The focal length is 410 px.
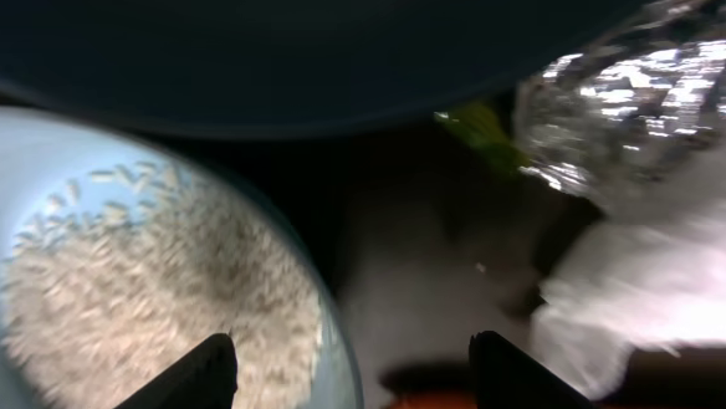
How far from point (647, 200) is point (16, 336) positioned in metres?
0.178

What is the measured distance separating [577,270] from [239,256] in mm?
93

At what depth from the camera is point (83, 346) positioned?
0.376ft

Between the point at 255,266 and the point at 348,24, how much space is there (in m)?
0.068

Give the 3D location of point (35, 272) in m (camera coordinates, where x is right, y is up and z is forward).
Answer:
(-0.094, -0.020, 0.112)

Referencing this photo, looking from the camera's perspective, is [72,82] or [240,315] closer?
[72,82]

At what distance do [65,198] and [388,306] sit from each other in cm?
9.9

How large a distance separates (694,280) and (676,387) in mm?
67

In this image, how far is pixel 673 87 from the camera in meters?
0.101

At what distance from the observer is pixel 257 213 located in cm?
11.1

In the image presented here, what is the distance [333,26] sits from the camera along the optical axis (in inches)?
3.67

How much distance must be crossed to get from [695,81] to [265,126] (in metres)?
0.104

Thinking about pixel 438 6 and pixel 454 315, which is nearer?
pixel 438 6

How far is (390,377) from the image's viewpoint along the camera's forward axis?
133 mm

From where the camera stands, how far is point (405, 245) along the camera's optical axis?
4.81 inches

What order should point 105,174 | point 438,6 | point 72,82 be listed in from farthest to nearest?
point 105,174, point 438,6, point 72,82

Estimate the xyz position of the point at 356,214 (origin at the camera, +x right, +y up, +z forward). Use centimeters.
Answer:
(-0.2, -0.3, 11.9)

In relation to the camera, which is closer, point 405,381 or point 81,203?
point 81,203

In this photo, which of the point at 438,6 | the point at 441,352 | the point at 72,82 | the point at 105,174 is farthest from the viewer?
the point at 441,352

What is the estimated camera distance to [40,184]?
0.356ft

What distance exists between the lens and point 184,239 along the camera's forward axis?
11.2 cm

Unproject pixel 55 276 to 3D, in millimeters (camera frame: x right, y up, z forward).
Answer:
(-88, -21, 112)

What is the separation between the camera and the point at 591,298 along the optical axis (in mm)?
109
